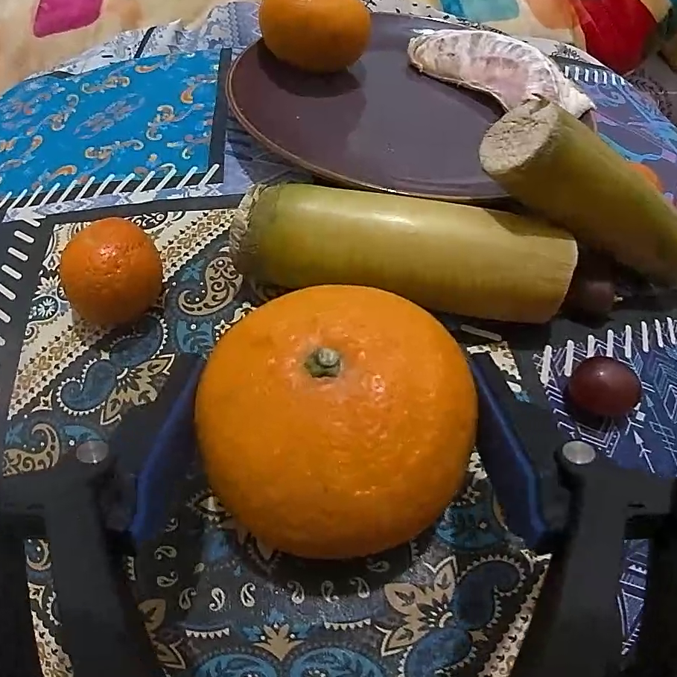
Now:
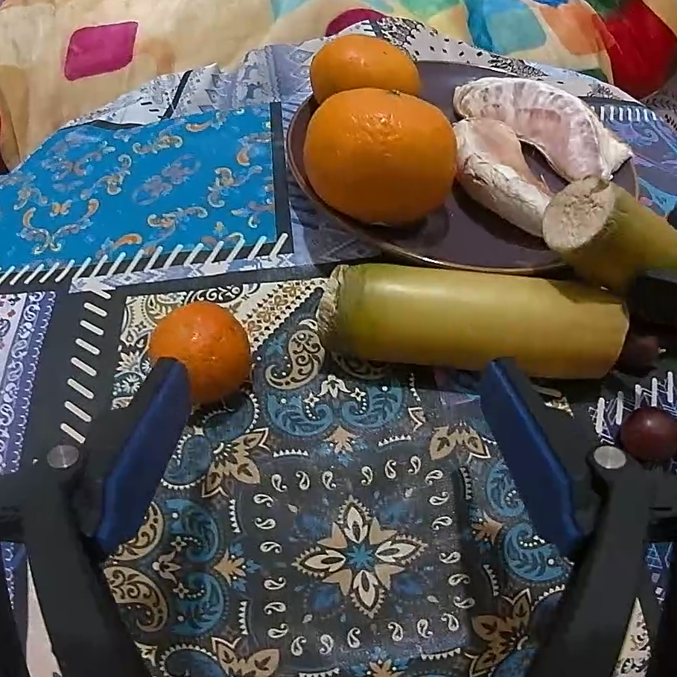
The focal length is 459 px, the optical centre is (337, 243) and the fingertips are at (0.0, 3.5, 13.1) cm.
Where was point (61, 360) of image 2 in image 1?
out of view
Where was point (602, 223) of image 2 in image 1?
[544, 138]
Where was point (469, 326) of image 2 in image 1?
[396, 252]
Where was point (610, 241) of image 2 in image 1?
[554, 161]
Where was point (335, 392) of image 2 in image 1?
[248, 319]
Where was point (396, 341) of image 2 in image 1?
[314, 264]
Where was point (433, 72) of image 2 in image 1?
[389, 22]
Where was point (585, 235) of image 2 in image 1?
[525, 153]
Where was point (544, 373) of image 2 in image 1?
[483, 314]
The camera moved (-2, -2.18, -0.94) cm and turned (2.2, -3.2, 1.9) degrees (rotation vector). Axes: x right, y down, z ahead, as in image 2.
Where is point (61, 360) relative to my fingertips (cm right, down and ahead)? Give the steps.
Same point in image 1: out of view, so can't triangulate
Depth ~ 16.6 cm
Right of the camera ~ -11.8 cm
Down from the camera ~ 5.0 cm
From the fingertips = (right, down, depth) - fingertips = (-11.8, 5.0, 16.6) - (0.0, 3.5, 13.1) = (-11.8, 1.5, 3.5) cm
Between the fingers? no
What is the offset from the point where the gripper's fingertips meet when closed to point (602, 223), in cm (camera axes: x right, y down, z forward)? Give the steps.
Same point in image 1: (544, 138)
Lens distortion: too large to triangulate
Depth ~ 13.1 cm
Right of the camera ~ 8.6 cm
Down from the camera ~ -0.7 cm
From the fingertips = (right, down, depth) - fingertips = (8.6, -0.7, 13.1) - (0.0, 3.5, 13.1) = (8.6, -4.2, 0.0) cm
Between the fingers? no
